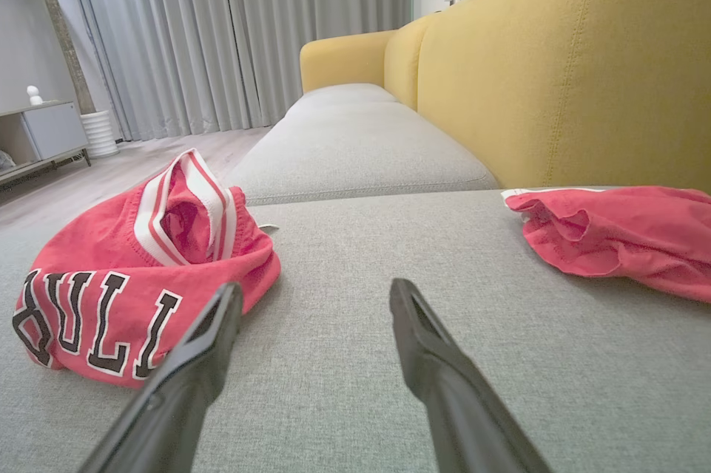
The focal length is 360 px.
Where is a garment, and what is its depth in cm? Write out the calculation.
Pixel: (133, 279)
Opposite edges: (29, 355), (246, 207)
Apparent size = sqrt((246 - 29)**2 + (355 - 207)**2) = 263 px
True size ~ 17.3 cm
Distance = focal length * true size / apparent size = 360 * 17.3 / 263 = 23.7 cm
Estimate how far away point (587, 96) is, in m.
0.510
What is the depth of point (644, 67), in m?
0.478
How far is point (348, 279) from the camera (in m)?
0.292
